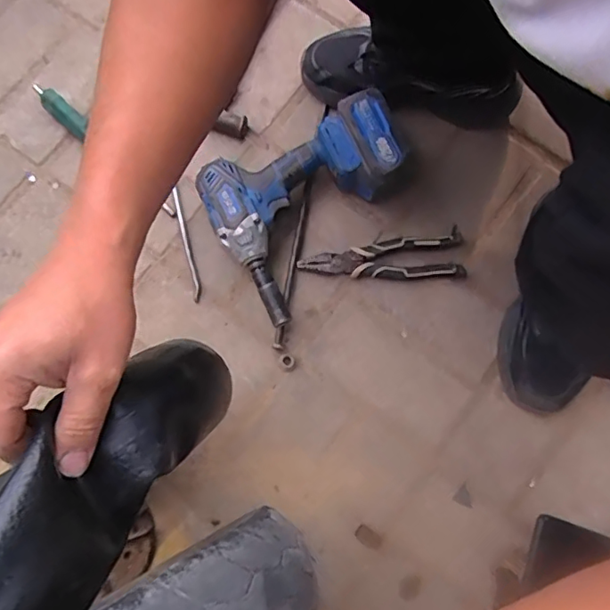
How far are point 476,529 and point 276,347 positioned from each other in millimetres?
299

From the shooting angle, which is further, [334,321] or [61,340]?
[334,321]

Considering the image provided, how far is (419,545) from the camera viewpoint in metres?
0.594

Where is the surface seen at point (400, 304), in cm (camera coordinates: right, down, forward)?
(11.3, -0.1, 64.6)

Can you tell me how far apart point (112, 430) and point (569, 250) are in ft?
0.923

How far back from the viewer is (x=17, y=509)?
25.2 centimetres

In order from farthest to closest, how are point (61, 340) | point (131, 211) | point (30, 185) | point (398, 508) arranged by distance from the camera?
point (30, 185) → point (398, 508) → point (131, 211) → point (61, 340)

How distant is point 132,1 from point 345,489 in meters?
0.505

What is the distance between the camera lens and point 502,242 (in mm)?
666

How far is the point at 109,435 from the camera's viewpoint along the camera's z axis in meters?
0.302

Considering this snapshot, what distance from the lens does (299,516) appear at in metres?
0.603

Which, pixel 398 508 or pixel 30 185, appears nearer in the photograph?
pixel 398 508

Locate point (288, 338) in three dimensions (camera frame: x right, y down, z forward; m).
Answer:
(-0.020, 0.040, 0.643)

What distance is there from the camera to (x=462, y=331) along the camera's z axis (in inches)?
25.28

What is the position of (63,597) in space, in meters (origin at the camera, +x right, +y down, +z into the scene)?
(-0.117, 0.142, 0.264)

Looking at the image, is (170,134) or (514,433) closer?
(170,134)

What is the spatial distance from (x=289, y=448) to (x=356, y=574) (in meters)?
0.152

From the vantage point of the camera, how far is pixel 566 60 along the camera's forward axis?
26.5 cm

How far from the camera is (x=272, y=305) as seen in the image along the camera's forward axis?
2.006 ft

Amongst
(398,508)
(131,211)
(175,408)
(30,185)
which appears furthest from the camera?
(30,185)

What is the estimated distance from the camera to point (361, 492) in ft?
2.000

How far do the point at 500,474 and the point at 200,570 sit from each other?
0.421 meters

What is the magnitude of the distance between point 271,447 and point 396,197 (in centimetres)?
33.8
